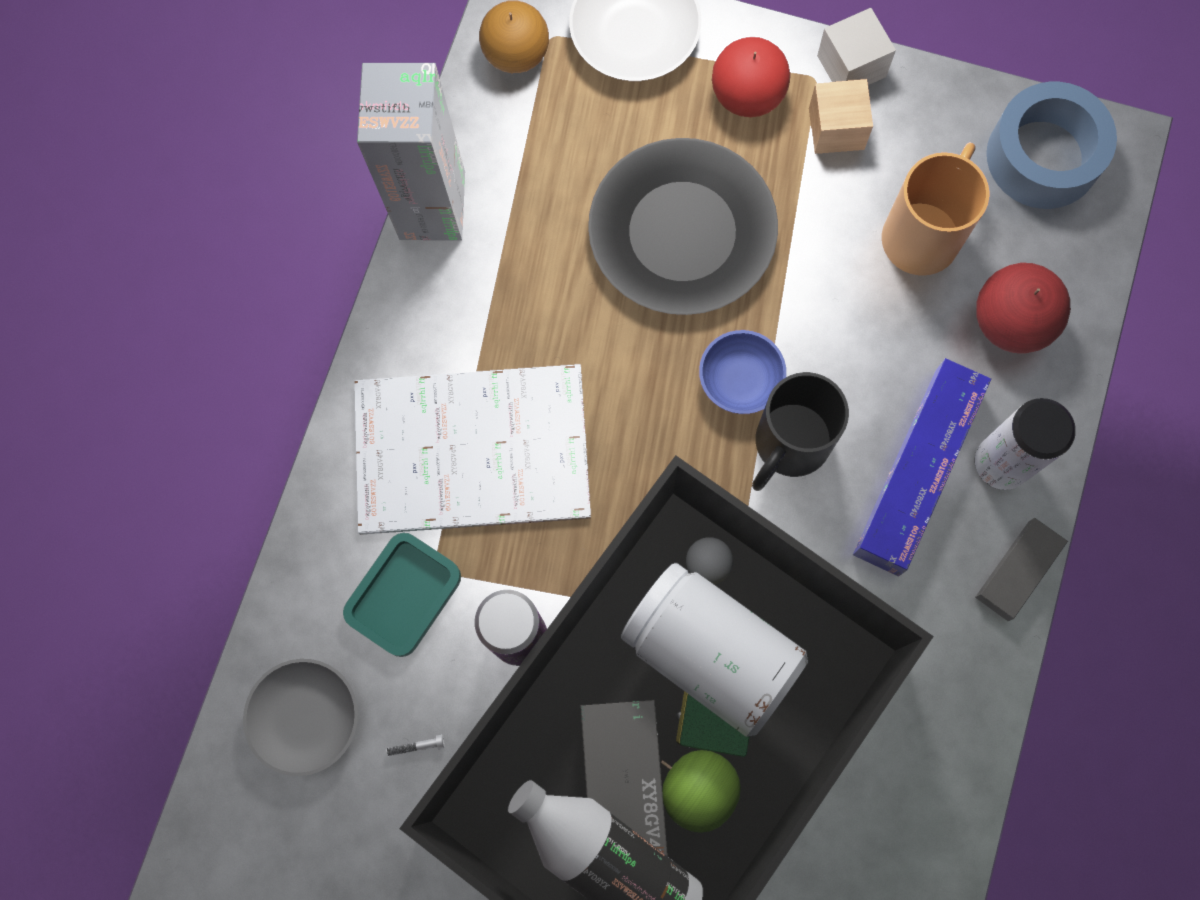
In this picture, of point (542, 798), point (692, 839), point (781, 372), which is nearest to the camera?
point (542, 798)

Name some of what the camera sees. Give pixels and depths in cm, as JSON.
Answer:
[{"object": "block", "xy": [840, 116], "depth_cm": 127.8}, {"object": "bolt", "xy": [417, 746], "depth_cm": 118.8}]

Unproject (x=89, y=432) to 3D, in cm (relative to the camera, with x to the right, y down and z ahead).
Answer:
(-76.3, -2.6, 198.9)

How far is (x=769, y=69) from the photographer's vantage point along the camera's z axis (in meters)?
1.27

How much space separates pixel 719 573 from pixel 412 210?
43.9cm

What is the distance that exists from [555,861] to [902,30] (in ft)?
5.09

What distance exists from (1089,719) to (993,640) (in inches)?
29.80

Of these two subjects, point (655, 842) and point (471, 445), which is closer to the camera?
point (655, 842)

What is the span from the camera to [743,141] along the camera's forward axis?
1.33 meters

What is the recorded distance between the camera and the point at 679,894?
105.5 cm

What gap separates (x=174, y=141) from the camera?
82.60 inches

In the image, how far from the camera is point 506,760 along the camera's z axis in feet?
3.90

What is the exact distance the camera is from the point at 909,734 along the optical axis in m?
1.19

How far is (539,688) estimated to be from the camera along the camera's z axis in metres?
1.20

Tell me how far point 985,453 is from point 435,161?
0.55 metres

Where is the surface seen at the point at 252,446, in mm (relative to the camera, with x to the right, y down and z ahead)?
(-516, -5, 1979)

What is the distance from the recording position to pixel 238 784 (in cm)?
119.3

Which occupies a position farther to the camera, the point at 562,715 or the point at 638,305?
the point at 638,305
